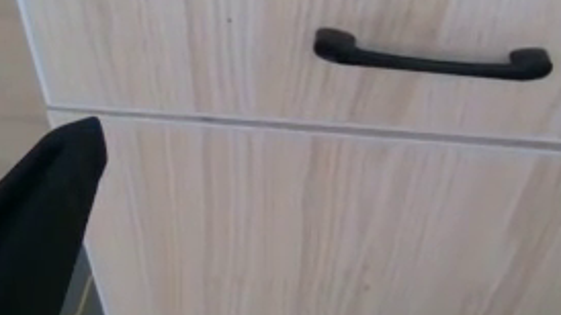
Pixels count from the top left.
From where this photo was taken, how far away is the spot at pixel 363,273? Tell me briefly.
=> Roughly 539 mm.
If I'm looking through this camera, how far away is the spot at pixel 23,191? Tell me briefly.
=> 108 mm.
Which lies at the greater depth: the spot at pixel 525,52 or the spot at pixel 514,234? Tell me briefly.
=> Looks like the spot at pixel 514,234.
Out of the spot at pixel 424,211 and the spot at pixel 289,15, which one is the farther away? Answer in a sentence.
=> The spot at pixel 424,211 sits farther back.
